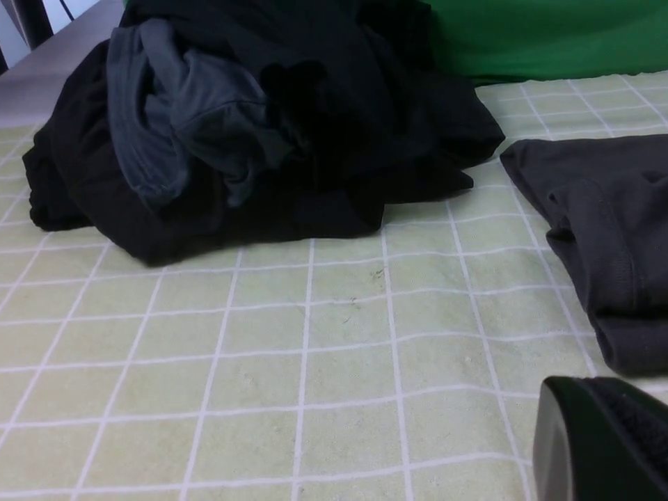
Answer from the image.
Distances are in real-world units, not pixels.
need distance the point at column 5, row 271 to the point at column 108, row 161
About 10.3 cm, straight-line.
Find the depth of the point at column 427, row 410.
Approximately 29.0 cm.
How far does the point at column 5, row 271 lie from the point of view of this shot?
Roughly 42.4 cm.
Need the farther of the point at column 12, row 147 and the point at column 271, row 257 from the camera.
Probably the point at column 12, row 147.
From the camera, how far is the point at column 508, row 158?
I'd estimate 47.9 cm.
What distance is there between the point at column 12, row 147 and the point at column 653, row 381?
approx 56.2 cm
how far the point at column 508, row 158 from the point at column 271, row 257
approx 20.3 cm
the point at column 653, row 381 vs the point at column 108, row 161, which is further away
It's the point at column 108, row 161.
